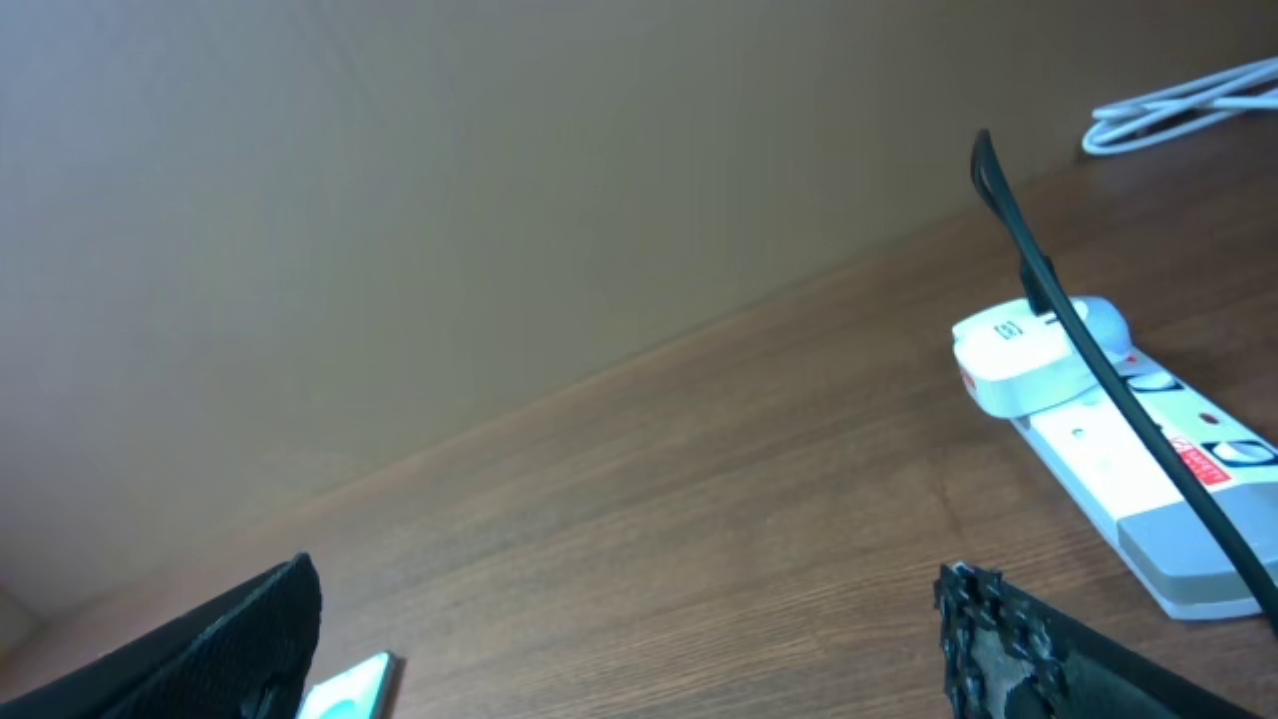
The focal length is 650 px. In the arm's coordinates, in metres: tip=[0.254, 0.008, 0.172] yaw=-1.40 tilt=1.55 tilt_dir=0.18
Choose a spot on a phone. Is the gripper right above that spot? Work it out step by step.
Phone: pixel (362, 686)
Where the gripper would land: below the image
Gap right in the image ≈ -0.282 m
Gap up in the image ≈ 0.200 m
Image right, in the arm's axes = (cos(yaw), sin(yaw)) = (cos(-1.40), sin(-1.40)) = (0.170, -0.985)
Image up, in the arm's axes = (-sin(yaw), cos(yaw)) = (0.985, 0.170)
Move = gap right × image right + gap up × image up = -0.282 × (0.170, -0.985) + 0.200 × (0.985, 0.170) = (0.149, 0.312) m
Goal = tip + move = (0.254, 0.008) + (0.149, 0.312) = (0.403, 0.320) m
Distance to move = √(0.149² + 0.312²) = 0.346 m
Lined up (within 0.02 m)? 0.346 ≥ 0.02, so no
